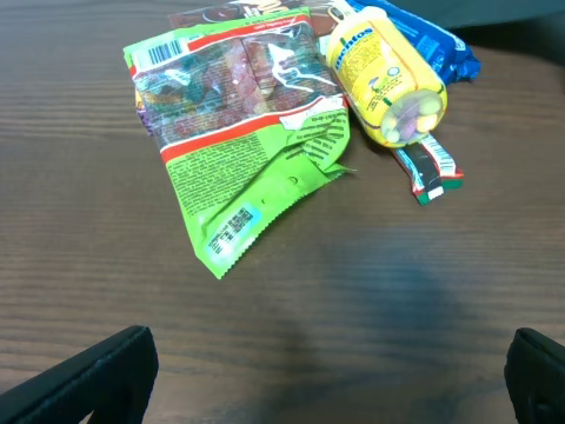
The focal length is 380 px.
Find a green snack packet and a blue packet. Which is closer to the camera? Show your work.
Green snack packet: pixel (239, 94), depth ~ 25.8 cm
Blue packet: pixel (440, 47), depth ~ 30.8 cm
Comparison: 25.8 < 30.8
Closer to the camera: green snack packet
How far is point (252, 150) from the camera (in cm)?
24.7
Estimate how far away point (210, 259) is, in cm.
23.1
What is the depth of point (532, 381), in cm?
8.4
